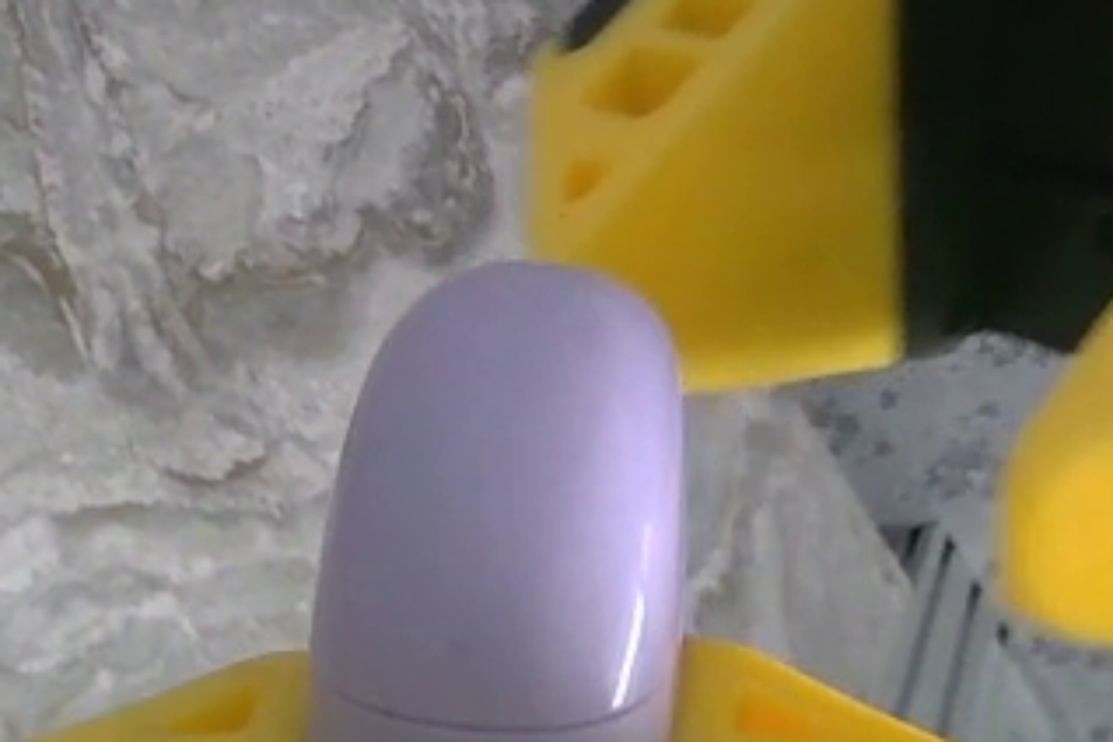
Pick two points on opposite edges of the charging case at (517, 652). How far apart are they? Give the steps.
True size: about 1.9 cm
Endpoints: (313, 638), (676, 664)
Apparent size = sqrt((676 - 313)^2 + (664 - 638)^2) = 364 px
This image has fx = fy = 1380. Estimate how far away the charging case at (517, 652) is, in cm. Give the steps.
Depth = focal length * true size / apparent size = 1380 * 1.9 / 364 = 7.2 cm
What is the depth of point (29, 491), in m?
0.354
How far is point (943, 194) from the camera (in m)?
0.167
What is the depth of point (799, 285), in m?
0.150
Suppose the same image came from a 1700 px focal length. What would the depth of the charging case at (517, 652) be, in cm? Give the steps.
Depth = focal length * true size / apparent size = 1700 * 1.9 / 364 = 8.9 cm
